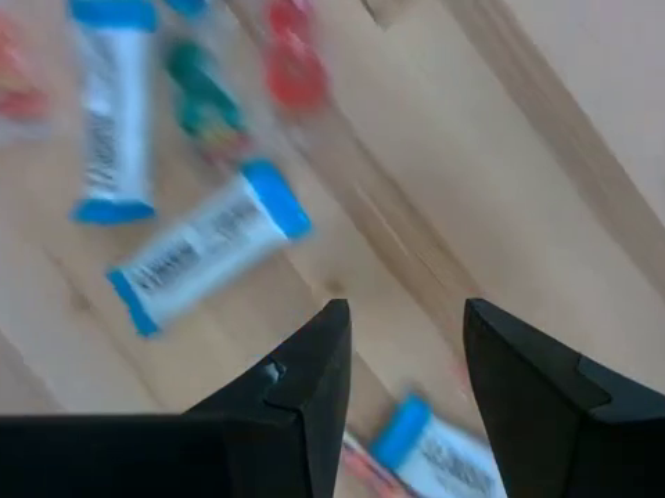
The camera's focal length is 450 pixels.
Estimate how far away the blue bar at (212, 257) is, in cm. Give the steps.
True size ≈ 3.0 cm
Opposite edges: (188, 220), (229, 281)
Apparent size = √((229 - 188)² + (281 - 220)²) = 73 px
Distance from the camera = focal length · true size / apparent size = 450 · 3.0 / 73 = 18.5 cm
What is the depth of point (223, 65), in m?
0.18
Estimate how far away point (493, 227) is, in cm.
18.4
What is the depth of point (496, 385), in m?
0.09
